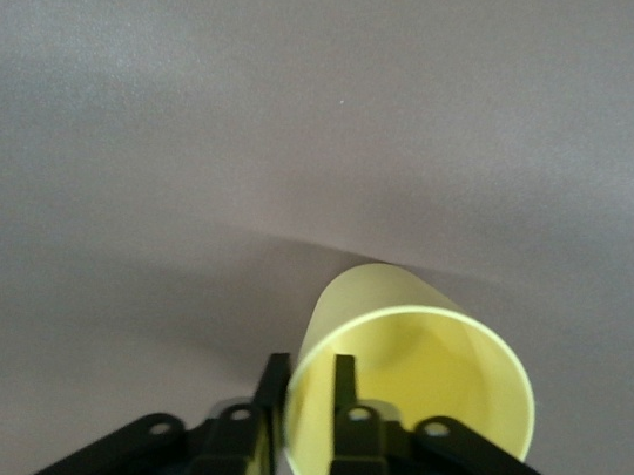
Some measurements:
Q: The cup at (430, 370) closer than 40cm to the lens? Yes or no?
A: yes
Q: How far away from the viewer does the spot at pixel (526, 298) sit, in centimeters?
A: Estimated at 21cm.
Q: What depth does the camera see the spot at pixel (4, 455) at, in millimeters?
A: It's about 233mm away.
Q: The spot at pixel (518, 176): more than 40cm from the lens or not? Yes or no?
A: no
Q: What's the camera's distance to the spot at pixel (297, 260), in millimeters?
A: Its depth is about 208mm.
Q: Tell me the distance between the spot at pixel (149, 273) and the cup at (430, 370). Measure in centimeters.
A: About 13cm, straight-line.
